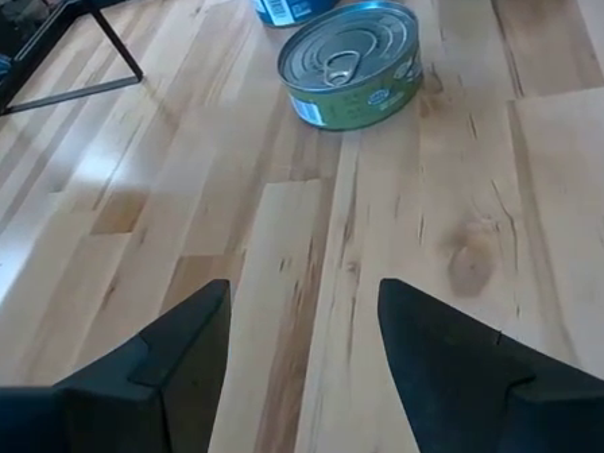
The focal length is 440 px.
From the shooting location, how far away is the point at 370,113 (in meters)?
0.255

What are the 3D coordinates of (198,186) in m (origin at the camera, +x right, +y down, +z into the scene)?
(-0.067, -0.026, 0.280)

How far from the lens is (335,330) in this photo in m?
0.192

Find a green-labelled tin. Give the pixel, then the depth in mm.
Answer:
(352, 61), 252 mm

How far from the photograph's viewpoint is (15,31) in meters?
3.046

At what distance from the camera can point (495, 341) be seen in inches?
2.91

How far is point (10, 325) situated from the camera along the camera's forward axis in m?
0.260

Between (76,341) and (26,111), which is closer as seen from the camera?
(76,341)

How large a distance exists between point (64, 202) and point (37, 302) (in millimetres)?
88

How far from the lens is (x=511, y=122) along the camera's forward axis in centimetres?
22.9

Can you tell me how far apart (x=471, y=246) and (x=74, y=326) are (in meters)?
0.215

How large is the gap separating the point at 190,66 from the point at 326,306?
277mm

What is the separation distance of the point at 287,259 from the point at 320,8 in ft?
0.762

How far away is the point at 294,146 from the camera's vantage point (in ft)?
0.894

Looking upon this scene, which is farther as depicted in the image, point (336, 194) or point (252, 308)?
point (336, 194)

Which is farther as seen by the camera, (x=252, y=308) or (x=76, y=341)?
(x=76, y=341)

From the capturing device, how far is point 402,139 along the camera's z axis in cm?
24.6

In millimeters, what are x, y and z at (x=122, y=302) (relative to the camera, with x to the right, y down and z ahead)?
(-103, 43, 241)
